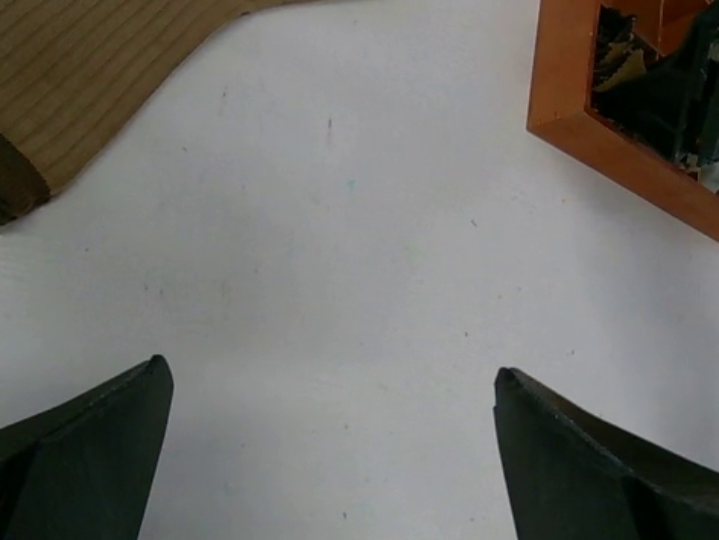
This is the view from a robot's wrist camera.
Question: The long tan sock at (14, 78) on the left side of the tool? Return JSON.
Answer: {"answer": true}

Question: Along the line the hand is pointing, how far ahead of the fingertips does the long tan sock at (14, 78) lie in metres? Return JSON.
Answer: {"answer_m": 0.138}

